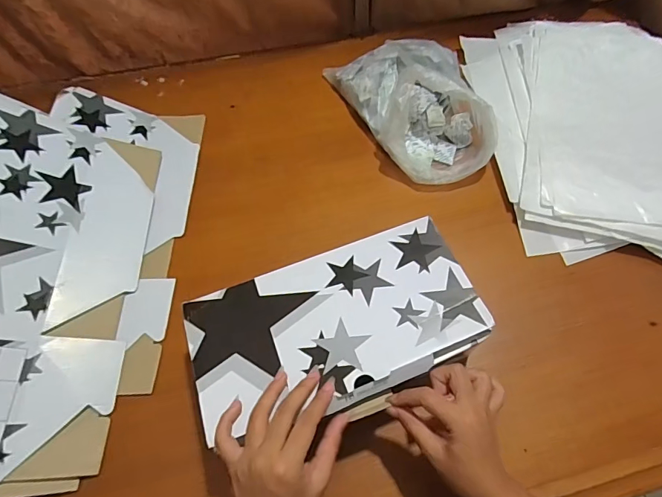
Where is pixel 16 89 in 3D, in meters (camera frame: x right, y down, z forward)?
(-0.519, -0.264, 0.745)

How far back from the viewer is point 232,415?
0.362m

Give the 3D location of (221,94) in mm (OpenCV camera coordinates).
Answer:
(-177, -251, 701)

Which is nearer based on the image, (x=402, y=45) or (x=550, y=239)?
(x=550, y=239)

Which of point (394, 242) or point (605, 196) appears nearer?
point (394, 242)

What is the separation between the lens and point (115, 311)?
53.2 centimetres

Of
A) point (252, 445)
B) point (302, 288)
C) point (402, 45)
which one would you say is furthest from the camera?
point (402, 45)

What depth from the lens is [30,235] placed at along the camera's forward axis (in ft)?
1.684

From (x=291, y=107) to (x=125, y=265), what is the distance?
0.345m

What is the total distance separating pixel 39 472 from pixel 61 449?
0.024 m

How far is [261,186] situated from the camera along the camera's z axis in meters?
0.623

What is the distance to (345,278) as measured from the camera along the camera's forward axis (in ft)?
1.426

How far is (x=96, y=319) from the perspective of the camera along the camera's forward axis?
520mm

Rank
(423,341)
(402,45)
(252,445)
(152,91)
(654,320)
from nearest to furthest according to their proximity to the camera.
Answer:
(252,445)
(423,341)
(654,320)
(402,45)
(152,91)

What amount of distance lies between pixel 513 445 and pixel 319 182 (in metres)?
0.423

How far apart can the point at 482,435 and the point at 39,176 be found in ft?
1.883

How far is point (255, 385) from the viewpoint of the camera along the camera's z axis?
0.384 m

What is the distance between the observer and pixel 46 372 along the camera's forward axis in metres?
0.479

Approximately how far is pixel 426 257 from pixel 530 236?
20.3 centimetres

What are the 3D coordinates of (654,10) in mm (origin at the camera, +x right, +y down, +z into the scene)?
(608, -446, 739)

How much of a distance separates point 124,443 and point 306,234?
31.9 centimetres

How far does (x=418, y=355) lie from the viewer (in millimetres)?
385
